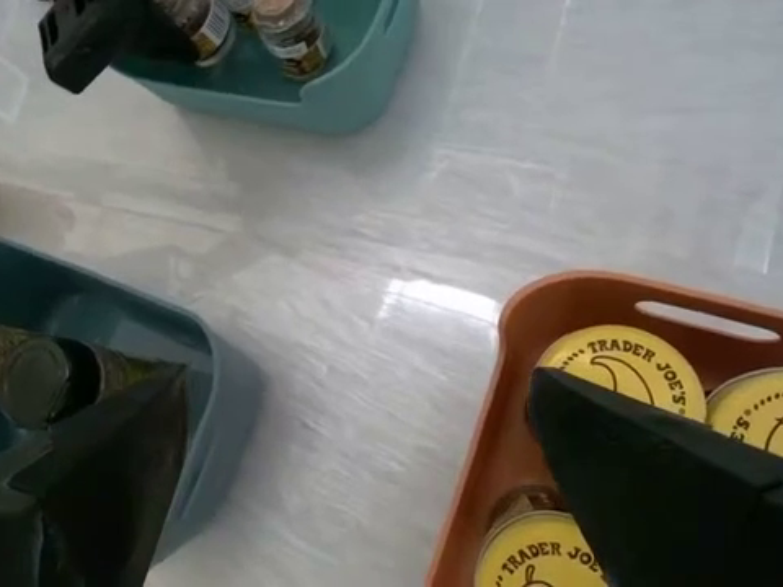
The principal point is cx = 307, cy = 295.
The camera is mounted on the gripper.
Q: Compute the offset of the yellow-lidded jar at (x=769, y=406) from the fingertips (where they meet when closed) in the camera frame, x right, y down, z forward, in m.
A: 0.124, 0.014, 0.045
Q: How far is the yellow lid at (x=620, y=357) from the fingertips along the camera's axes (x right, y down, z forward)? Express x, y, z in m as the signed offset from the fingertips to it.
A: 0.087, 0.001, 0.058
